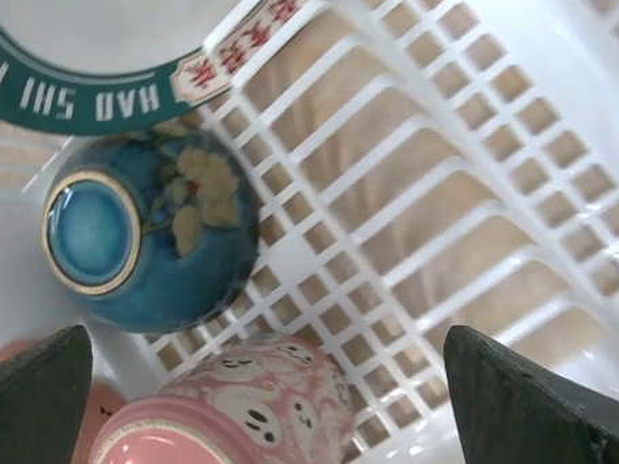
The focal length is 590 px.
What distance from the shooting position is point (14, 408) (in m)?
0.10

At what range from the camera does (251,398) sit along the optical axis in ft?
0.78

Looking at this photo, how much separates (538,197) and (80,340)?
8.81 inches

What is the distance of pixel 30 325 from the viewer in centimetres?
30.2

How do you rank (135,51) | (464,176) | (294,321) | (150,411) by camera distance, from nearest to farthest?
(150,411), (135,51), (464,176), (294,321)

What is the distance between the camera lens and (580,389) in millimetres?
103

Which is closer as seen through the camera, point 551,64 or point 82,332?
point 82,332

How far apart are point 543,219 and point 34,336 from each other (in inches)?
10.38

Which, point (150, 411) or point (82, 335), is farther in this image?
point (150, 411)

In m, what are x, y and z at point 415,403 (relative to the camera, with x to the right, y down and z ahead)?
(0.055, 0.090, 0.306)

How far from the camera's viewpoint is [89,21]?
0.800 feet

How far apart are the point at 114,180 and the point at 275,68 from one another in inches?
4.21

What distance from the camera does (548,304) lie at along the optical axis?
0.29 metres

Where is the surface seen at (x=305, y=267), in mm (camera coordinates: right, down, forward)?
(-3, 19, 321)

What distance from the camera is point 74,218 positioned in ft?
0.94

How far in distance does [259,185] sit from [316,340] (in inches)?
3.57

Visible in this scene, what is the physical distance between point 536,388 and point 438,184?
0.21 meters

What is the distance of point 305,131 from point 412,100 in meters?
0.06

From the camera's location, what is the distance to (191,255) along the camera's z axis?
0.28m

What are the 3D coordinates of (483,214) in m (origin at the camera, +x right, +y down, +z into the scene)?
(0.085, -0.008, 0.294)

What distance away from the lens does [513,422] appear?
0.11 meters

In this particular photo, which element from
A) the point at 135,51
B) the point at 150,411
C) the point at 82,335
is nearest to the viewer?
the point at 82,335

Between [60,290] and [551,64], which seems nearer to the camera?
[551,64]
